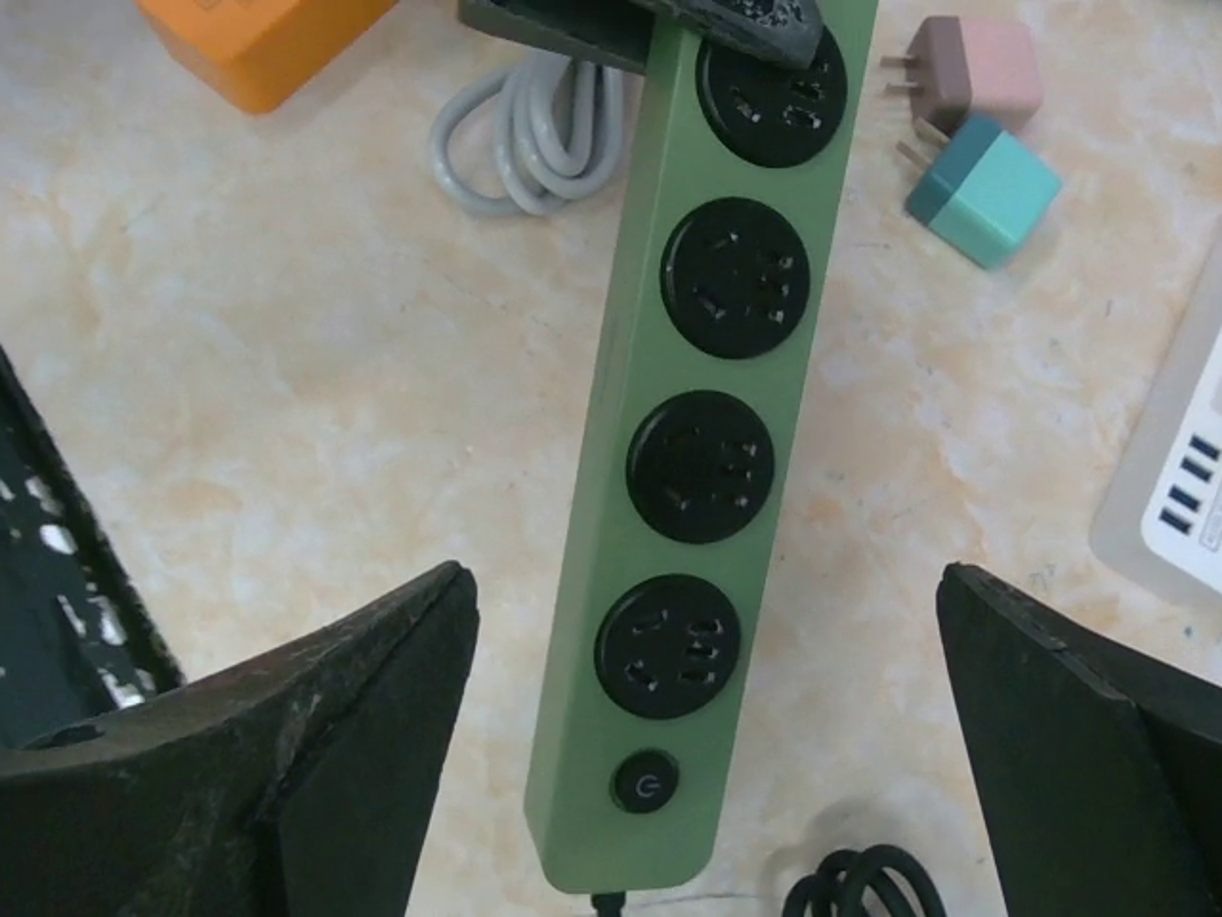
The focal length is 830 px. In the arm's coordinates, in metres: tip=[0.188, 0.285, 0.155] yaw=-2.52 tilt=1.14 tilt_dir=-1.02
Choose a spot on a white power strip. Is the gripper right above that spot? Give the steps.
White power strip: at (1188, 520)
Going straight down, the gripper lands at: (687, 600)
Error right in the picture ≈ 0.186 m
Error up in the picture ≈ 0.038 m
Picture right, in the arm's axes = (cos(yaw), sin(yaw)) = (cos(-2.52), sin(-2.52)) = (-0.813, -0.582)
Picture up, in the arm's axes = (-sin(yaw), cos(yaw)) = (0.582, -0.813)
Move = error right · picture right + error up · picture up = 0.186 · (-0.813, -0.582) + 0.038 · (0.582, -0.813) = (-0.129, -0.139) m
Target = tip + move = (0.188, 0.285) + (-0.129, -0.139) = (0.059, 0.146) m
Distance to move = √((-0.129)² + (-0.139)²) = 0.190 m
Lined up (within 0.02 m)? 0.190 ≥ 0.02, so no
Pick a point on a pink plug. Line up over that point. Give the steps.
Pink plug: at (969, 62)
Going straight down, the gripper lands at: (687, 600)
Error right in the picture ≈ 0.114 m
Error up in the picture ≈ 0.217 m
Picture right, in the arm's axes = (cos(yaw), sin(yaw)) = (cos(-2.52), sin(-2.52)) = (-0.813, -0.582)
Picture up, in the arm's axes = (-sin(yaw), cos(yaw)) = (0.582, -0.813)
Move = error right · picture right + error up · picture up = 0.114 · (-0.813, -0.582) + 0.217 · (0.582, -0.813) = (0.034, -0.243) m
Target = tip + move = (0.188, 0.285) + (0.034, -0.243) = (0.222, 0.042) m
Distance to move = √(0.034² + (-0.243)²) = 0.245 m
Lined up before moving (within 0.02 m)? 0.245 ≥ 0.02, so no
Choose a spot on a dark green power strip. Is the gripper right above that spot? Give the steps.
Dark green power strip: at (743, 138)
Going straight down, the gripper lands at: (687, 600)
Error right in the picture ≈ 0.007 m
Error up in the picture ≈ 0.099 m
Picture right, in the arm's axes = (cos(yaw), sin(yaw)) = (cos(-2.52), sin(-2.52)) = (-0.813, -0.582)
Picture up, in the arm's axes = (-sin(yaw), cos(yaw)) = (0.582, -0.813)
Move = error right · picture right + error up · picture up = 0.007 · (-0.813, -0.582) + 0.099 · (0.582, -0.813) = (0.052, -0.085) m
Target = tip + move = (0.188, 0.285) + (0.052, -0.085) = (0.240, 0.200) m
Distance to move = √(0.052² + (-0.085)²) = 0.100 m
Lined up (within 0.02 m)? 0.100 ≥ 0.02, so no
